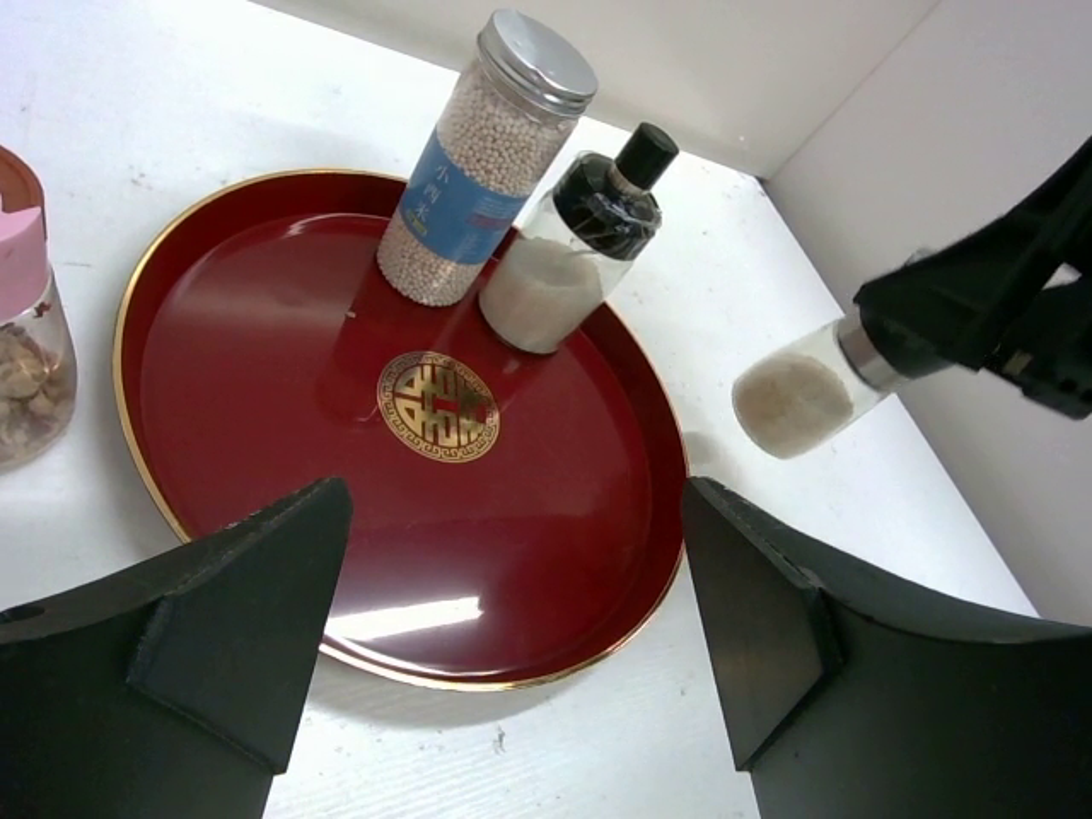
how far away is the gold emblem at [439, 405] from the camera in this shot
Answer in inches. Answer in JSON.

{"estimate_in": 14.0}

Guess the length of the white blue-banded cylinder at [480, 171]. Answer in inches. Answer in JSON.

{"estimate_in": 6.1}

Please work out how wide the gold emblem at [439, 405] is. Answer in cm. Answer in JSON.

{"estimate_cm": 6.9}

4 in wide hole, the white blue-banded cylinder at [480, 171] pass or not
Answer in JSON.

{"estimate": true}

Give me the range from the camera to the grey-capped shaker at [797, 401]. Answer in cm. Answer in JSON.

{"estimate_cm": 36.7}

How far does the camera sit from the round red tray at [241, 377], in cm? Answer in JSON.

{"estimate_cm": 30.3}

